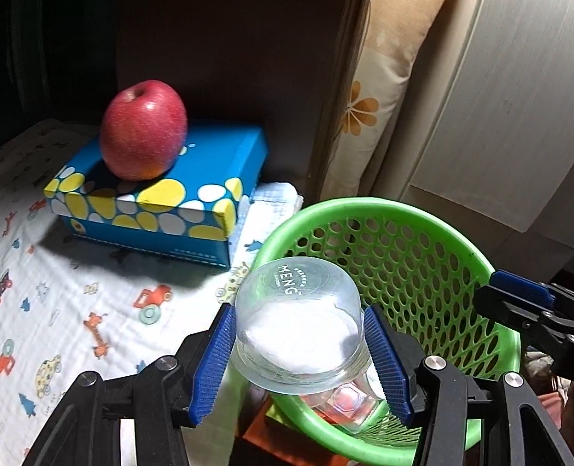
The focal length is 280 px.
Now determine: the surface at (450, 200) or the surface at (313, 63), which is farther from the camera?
The surface at (450, 200)
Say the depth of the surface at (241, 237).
Roughly 31.0 centimetres
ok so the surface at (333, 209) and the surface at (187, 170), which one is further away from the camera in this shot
The surface at (333, 209)
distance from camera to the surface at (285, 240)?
Roughly 25.2 centimetres
